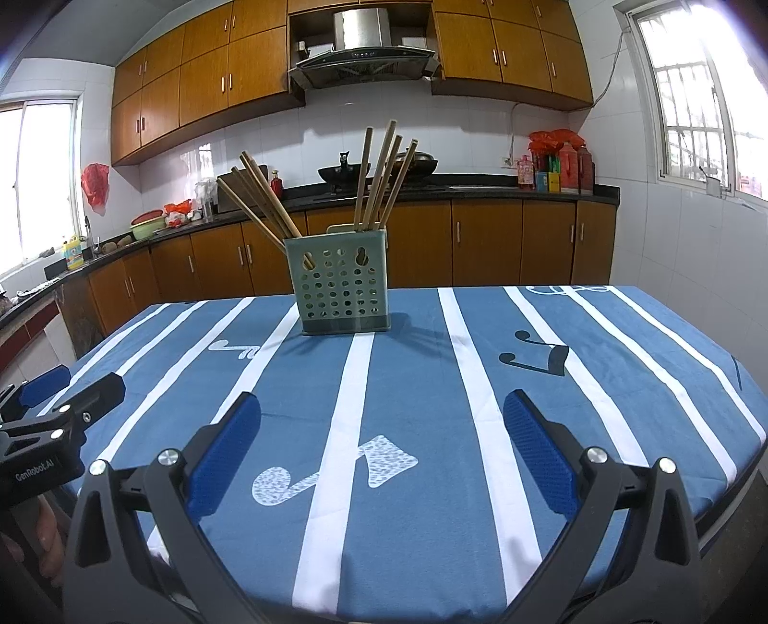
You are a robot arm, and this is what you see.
Looking through the camera, the black music note is about 12.3 inches away.
Between the green perforated utensil holder and the blue striped cloth, the object deeper in the scene is the green perforated utensil holder.
